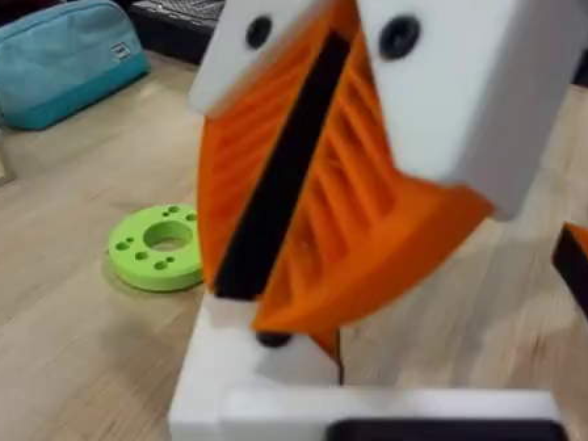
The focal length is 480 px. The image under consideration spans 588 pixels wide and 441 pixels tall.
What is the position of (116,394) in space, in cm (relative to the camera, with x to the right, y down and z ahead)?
(-10.9, 10.7, 30.6)

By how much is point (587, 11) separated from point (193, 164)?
43.9 centimetres

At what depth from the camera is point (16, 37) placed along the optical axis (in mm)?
526

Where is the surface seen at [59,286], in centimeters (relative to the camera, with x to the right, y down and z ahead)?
(-17.3, 4.9, 37.3)

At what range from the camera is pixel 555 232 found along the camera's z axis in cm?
46.8

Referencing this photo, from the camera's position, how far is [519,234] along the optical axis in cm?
46.1

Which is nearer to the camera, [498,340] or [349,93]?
[349,93]

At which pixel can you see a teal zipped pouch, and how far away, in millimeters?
(49, 55), 551 millimeters

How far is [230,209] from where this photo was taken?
149 mm

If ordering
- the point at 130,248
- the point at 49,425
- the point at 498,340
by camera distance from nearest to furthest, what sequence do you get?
the point at 49,425 < the point at 498,340 < the point at 130,248

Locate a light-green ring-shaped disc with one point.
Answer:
(159, 247)

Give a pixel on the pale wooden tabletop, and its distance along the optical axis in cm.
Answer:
[26, 322], 34.6 cm

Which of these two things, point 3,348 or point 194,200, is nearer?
point 3,348

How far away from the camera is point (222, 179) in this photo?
155 millimetres

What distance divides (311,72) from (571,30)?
0.069m

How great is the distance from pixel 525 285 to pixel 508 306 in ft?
0.118

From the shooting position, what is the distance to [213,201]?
0.154m

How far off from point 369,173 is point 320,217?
17 mm

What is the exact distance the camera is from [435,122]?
10.3 cm

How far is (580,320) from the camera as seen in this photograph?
0.375 meters
